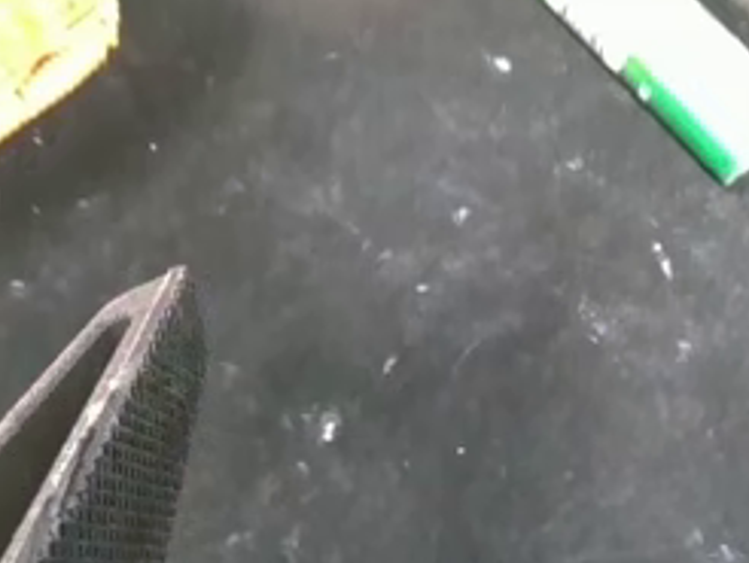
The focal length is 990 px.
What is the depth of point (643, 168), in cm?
28.0
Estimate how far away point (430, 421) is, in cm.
24.0
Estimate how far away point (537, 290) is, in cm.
25.9
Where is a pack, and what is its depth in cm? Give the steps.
Pixel: (674, 53)
Edges: (629, 86), (707, 10)
Size in the image = sqrt((707 - 629)^2 + (86 - 10)^2) = 109 px
Real size ≈ 3.2 cm
Distance = focal length * real size / size in the image = 990 * 3.2 / 109 = 29.1 cm
